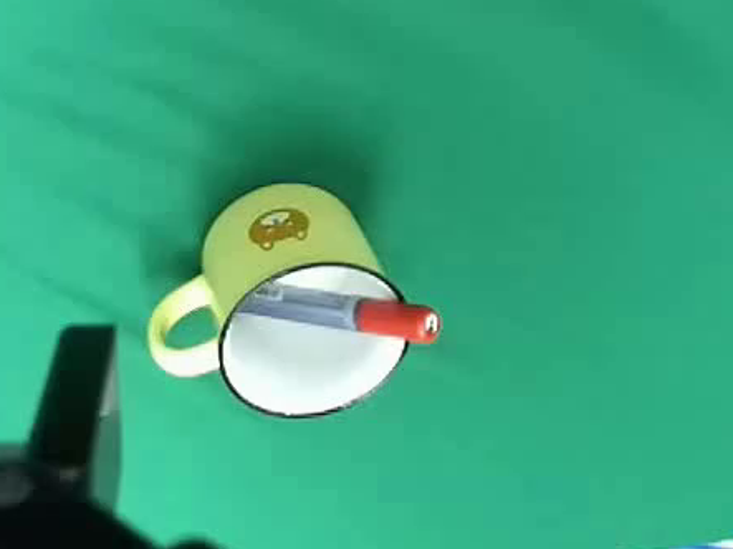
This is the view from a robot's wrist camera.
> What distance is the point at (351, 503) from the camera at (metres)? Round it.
0.80m.
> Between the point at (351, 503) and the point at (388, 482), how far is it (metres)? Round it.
0.03m.
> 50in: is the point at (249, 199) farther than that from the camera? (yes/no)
No.
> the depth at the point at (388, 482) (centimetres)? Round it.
79cm.
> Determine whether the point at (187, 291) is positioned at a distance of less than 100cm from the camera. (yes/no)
Yes.
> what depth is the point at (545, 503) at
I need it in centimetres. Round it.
84cm.
